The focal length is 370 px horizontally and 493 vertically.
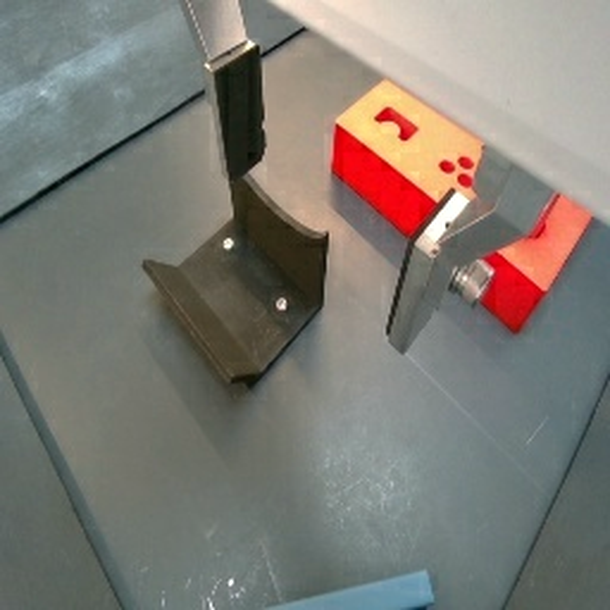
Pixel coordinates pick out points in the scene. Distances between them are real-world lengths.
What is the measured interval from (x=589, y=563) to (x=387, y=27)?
0.27 meters

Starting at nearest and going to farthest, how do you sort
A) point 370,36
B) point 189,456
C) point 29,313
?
point 370,36 → point 189,456 → point 29,313

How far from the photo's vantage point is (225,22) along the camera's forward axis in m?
0.14

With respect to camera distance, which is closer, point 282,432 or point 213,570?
point 213,570

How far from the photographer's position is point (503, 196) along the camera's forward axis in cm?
8.5

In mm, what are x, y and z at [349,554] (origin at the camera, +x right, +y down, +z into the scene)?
(35, 129, 256)

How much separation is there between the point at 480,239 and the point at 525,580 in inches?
9.09

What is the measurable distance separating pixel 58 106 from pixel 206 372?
0.963ft

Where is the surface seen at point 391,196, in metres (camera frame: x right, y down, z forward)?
(0.095, -0.082, 0.374)

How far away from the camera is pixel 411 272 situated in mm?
113

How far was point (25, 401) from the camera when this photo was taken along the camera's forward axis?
11.89 inches

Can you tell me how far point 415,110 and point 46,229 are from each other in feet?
1.31

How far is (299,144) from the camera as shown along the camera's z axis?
17.52 inches

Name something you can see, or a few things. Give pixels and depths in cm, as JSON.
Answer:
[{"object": "dark fixture", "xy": [239, 299], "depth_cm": 33.9}, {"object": "red block", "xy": [546, 258], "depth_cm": 30.7}]

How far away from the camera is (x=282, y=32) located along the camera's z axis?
1.773ft

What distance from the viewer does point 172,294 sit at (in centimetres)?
30.8

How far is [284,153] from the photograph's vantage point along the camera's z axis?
17.23 inches

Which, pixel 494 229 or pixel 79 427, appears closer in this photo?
pixel 494 229
